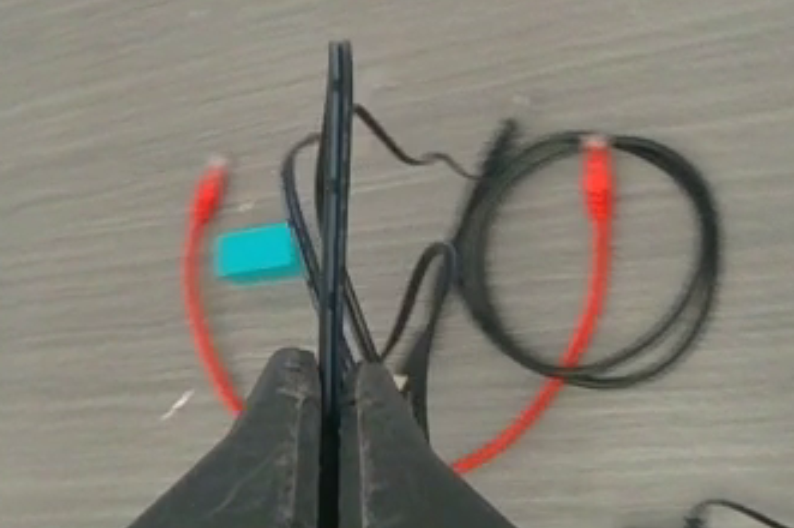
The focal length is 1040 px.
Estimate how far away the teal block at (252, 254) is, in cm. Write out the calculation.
Physical size ≈ 5.0 cm
Edge pixels: (213, 263), (296, 246)
Apparent size = sqrt((296 - 213)^2 + (263 - 246)^2) = 85 px
Distance from the camera = focal length * physical size / apparent size = 1040 * 5.0 / 85 = 61.2 cm
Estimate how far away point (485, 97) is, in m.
0.573
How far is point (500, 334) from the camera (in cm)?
52.7
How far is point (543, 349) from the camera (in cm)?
52.4
